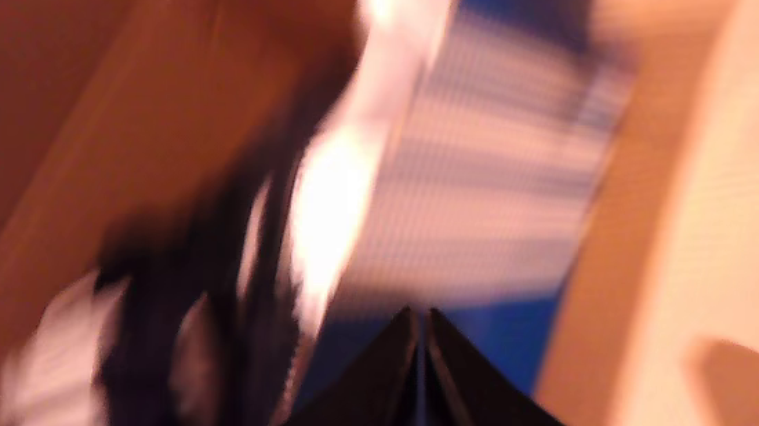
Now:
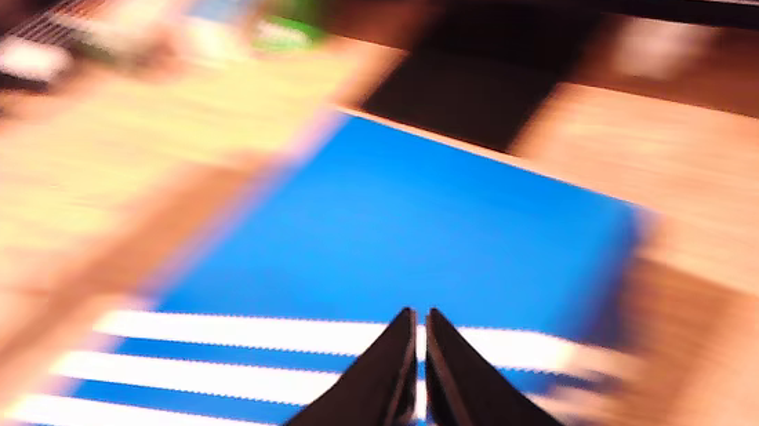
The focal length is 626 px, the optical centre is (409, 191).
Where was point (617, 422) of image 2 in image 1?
[612, 234]
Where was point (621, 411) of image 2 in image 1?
[614, 220]
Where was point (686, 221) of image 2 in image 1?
out of view
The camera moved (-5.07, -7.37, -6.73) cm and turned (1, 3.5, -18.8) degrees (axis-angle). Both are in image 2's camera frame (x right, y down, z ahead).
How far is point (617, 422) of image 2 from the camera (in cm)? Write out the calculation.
Same point in image 1: (612, 234)
Lens distortion: small
Corrected for the turn = (612, 234) rotated by (-1, -3.5, 18.8) degrees = (546, 300)
Parallax in y = 300 - 422 = -122 px
Pixels from centre = 300 - 191 = 109 px
Depth = (focal length · move down - pixels from centre · move ahead) / parallax = (626 · (-7.37) - 109 · (-6.73)) / (-122) = (-4613.62 - (-733.57)) / (-122) = -3880.05 / (-122) = 31.8 cm
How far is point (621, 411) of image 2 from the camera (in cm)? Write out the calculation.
Same point in image 1: (614, 220)
Lens distortion: small
Corrected for the turn = (614, 220) rotated by (-1, -3.5, 18.8) degrees = (552, 288)
Parallax in y = 288 - 411 = -123 px
Pixels from centre = 288 - 191 = 97 px
Depth = (focal length · move down - pixels from centre · move ahead) / parallax = (626 · (-7.37) - 97 · (-6.73)) / (-123) = (-4613.62 - (-652.81)) / (-123) = -3960.81 / (-123) = 32.2 cm
